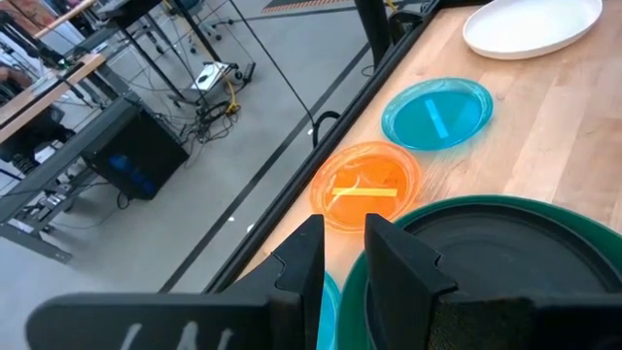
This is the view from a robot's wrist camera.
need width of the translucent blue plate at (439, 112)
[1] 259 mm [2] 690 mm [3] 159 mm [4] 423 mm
[3] 159 mm
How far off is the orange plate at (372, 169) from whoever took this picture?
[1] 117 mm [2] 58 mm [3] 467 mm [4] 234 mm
[3] 467 mm
